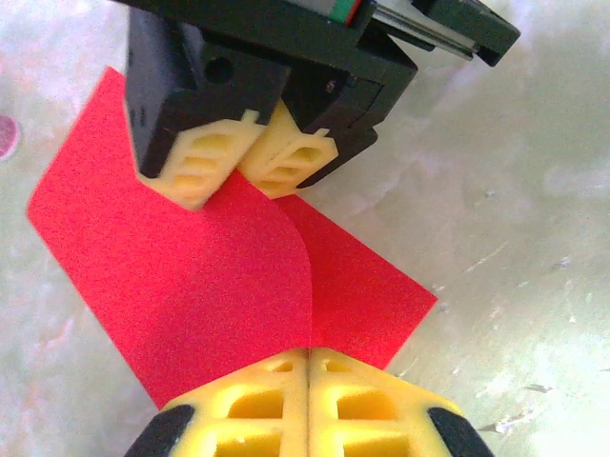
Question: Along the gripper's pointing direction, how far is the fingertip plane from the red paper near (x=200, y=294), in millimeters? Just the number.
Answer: 53

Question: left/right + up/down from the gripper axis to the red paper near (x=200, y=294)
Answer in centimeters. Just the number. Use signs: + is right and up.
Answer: -4.6, -2.8

